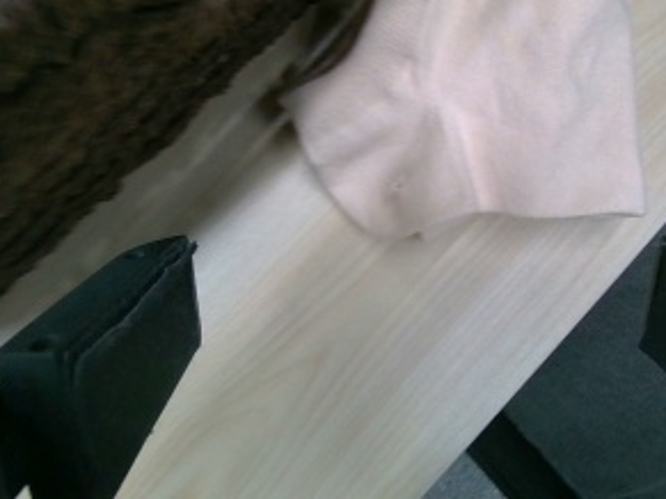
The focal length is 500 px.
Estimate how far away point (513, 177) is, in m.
0.176
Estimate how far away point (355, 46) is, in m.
0.166
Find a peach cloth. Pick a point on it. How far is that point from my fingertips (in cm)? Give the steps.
Where the fingertips would meet: pixel (413, 257), depth ≈ 11.4 cm
Peach cloth: pixel (465, 117), depth ≈ 17.2 cm
Forward = object depth − fingertip depth = 17.2 − 11.4 = 5.8 cm
Right of the fingertips ≈ 2.3 cm
Down from the fingertips ≈ -4.4 cm
Total distance = √(forward² + right² + down²) = √(5.8² + 2.3² + (-4.4)²) = 7.6 cm
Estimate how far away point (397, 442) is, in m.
0.197
